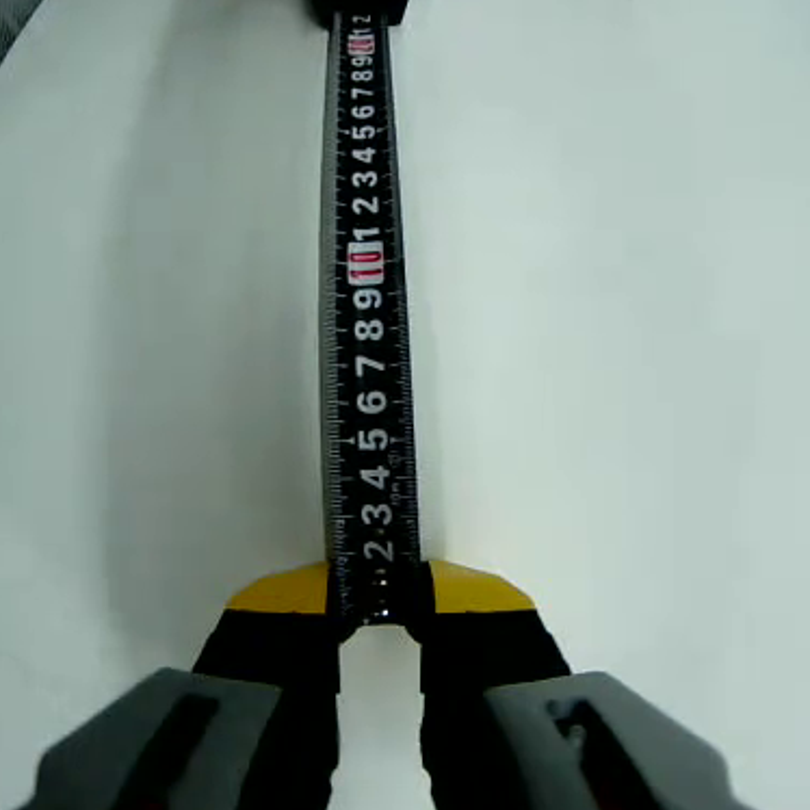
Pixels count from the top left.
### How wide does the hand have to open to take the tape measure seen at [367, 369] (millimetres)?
Approximately 23 mm.

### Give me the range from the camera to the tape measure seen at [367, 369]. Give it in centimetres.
Approximately 11.8 cm.

